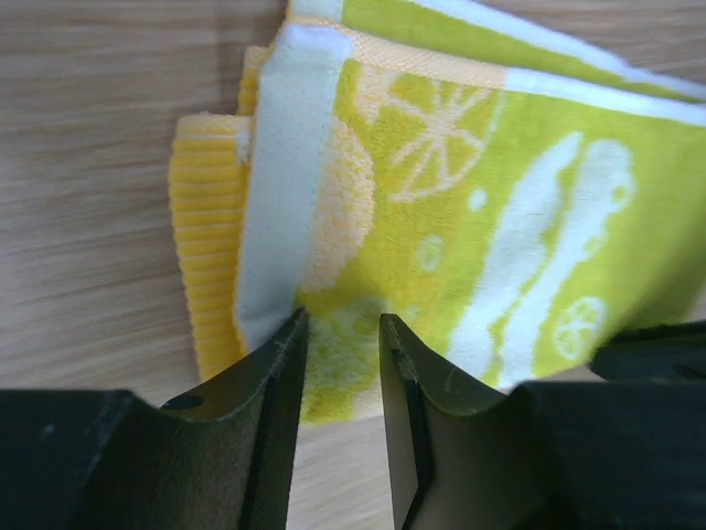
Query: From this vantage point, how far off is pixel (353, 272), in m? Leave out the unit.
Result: 0.148
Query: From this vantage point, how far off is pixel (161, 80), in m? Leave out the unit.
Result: 0.115
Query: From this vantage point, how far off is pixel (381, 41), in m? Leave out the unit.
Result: 0.128
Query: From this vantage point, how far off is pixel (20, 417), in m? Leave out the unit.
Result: 0.032
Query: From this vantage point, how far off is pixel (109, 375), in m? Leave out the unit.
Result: 0.136
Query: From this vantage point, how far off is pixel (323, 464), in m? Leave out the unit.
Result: 0.183
